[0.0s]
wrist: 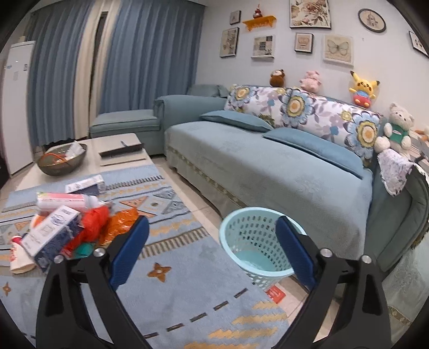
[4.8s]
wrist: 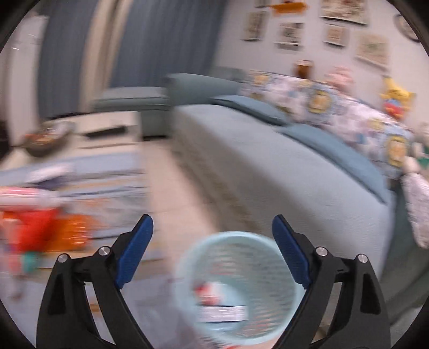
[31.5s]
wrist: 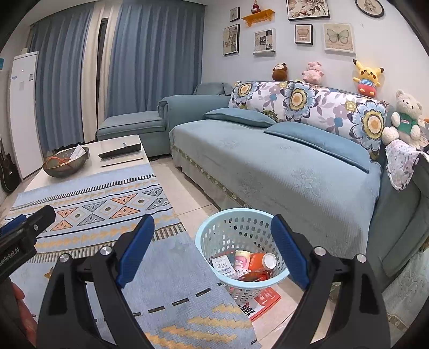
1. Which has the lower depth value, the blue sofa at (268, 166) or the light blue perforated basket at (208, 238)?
the light blue perforated basket
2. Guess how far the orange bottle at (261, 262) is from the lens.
44 centimetres
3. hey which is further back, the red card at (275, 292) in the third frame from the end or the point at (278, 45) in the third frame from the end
the point at (278, 45) in the third frame from the end
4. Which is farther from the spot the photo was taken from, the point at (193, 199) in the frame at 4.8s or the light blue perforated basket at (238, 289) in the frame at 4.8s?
the point at (193, 199) in the frame at 4.8s
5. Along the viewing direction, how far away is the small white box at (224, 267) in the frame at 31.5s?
44 centimetres
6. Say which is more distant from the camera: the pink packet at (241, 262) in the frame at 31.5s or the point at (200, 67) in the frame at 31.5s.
the point at (200, 67) in the frame at 31.5s
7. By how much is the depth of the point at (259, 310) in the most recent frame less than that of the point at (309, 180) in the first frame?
17 centimetres
